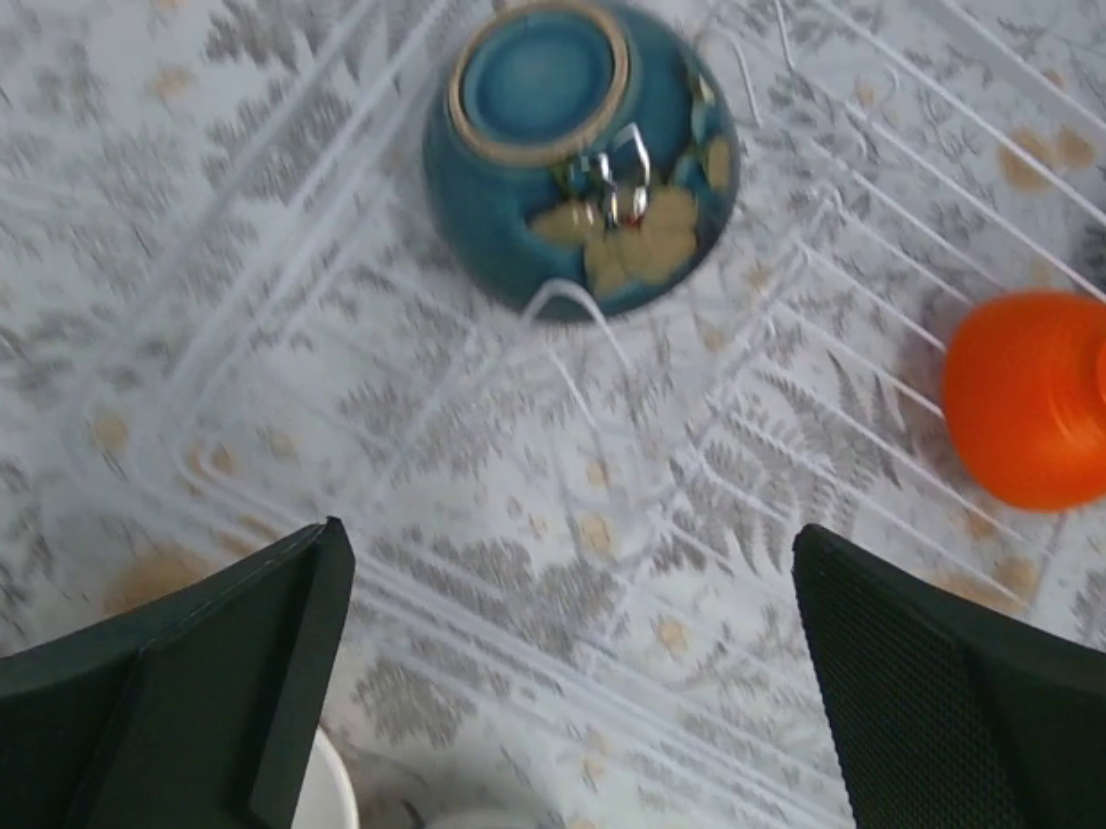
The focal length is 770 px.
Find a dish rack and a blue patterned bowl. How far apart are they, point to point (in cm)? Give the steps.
Dish rack: pixel (577, 473), depth: about 34.9 cm
Blue patterned bowl: pixel (582, 132), depth: about 24.0 cm
Difference across the image: about 11.2 cm
Depth difference = 34.9 - 24.0 = 10.9 cm
Straight-line distance = sqrt(difference across the image^2 + depth difference^2) = sqrt(11.2^2 + 10.9^2) = 15.6 cm
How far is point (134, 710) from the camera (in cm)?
7.8
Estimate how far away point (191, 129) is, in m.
0.324
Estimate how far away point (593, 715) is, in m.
0.337
